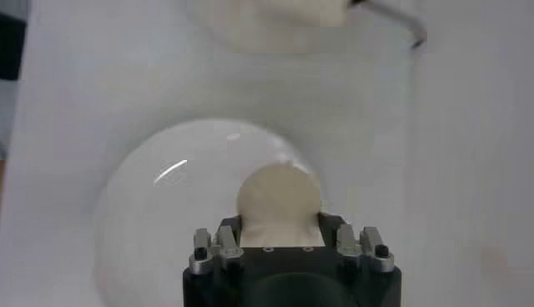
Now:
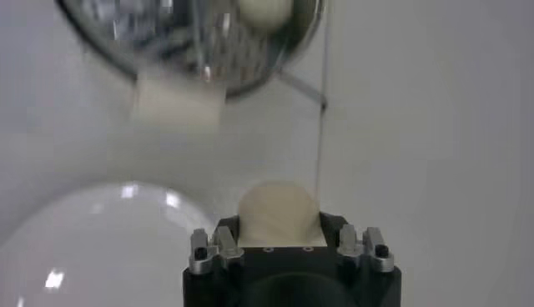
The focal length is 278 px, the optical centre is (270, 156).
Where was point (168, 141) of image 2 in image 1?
[260, 78]
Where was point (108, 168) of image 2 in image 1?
[204, 104]
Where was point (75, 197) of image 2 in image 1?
[175, 132]
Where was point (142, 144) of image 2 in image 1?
[234, 81]
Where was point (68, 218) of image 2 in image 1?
[170, 154]
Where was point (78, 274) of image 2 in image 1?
[181, 211]
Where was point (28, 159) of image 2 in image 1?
[131, 93]
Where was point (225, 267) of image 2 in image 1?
on the gripper
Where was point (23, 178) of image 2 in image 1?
[128, 112]
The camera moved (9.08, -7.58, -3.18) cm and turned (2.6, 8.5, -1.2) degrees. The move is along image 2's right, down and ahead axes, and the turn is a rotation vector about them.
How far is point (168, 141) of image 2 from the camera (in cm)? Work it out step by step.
Match in image 1: (260, 78)
Lens distortion: small
Without the rotation = (260, 78) rotated by (-2.6, -8.5, 1.2) degrees = (220, 90)
Shift in x = 220 - 168 = 52 px
Pixels from centre = 220 - 270 = -50 px
Depth = (focal length * move right - pixels from centre * move ahead) / shift = (278 * 9.08 - (-50) * (-3.18)) / 52 = (2524.24 - 159) / 52 = 2365.24 / 52 = 45.5 cm
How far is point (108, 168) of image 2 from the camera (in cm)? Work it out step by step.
Match in image 1: (204, 104)
Lens distortion: small
Without the rotation = (204, 104) rotated by (-2.6, -8.5, 1.2) degrees = (160, 113)
Shift in y = 113 - 168 = -55 px
Pixels from centre = 113 - 156 = -43 px
Depth = (focal length * move down - pixels from centre * move ahead) / shift = (278 * (-7.58) - (-43) * (-3.18)) / (-55) = (-2107.24 - 136.74) / (-55) = -2243.98 / (-55) = 40.8 cm
